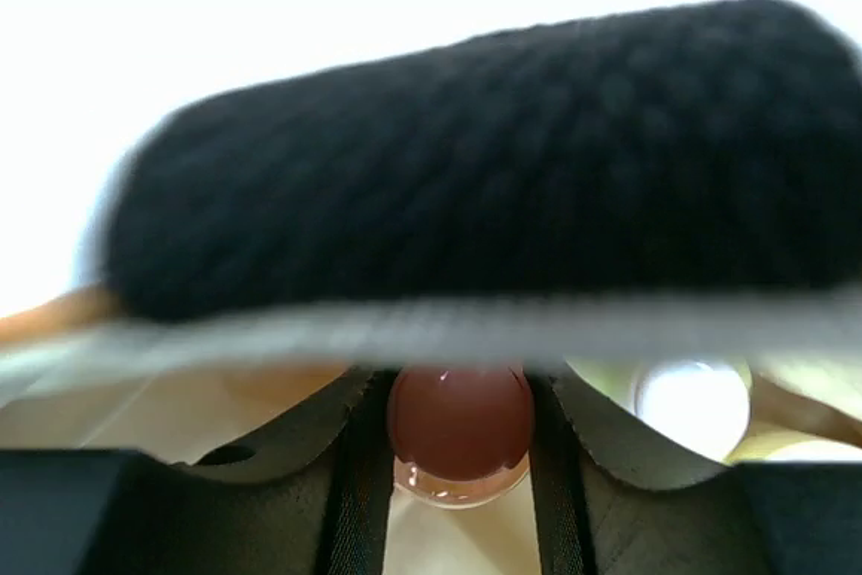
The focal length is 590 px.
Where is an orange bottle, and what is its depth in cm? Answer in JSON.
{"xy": [462, 440], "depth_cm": 11.2}
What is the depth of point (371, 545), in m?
0.100
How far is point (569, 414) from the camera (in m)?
0.094
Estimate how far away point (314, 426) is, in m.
0.088
